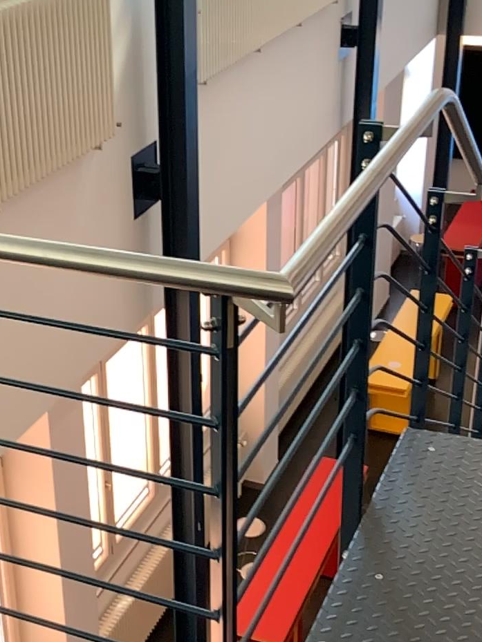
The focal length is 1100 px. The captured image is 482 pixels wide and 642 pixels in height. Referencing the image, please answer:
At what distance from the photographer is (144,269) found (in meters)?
1.60

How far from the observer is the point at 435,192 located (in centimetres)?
344

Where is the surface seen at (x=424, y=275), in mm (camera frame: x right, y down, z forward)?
(576, -144, 3489)

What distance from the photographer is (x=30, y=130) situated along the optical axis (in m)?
4.53

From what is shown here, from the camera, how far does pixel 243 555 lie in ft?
6.73

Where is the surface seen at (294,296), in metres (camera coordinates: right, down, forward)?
(0.08, -0.04, 1.65)

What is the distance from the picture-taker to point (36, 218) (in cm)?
465

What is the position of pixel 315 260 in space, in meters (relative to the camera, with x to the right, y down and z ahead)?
(0.11, -0.09, 1.68)

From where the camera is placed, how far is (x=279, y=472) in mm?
2112

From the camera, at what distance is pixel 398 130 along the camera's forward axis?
2350 millimetres

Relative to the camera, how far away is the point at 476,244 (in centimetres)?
362

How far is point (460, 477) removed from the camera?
2.85 meters
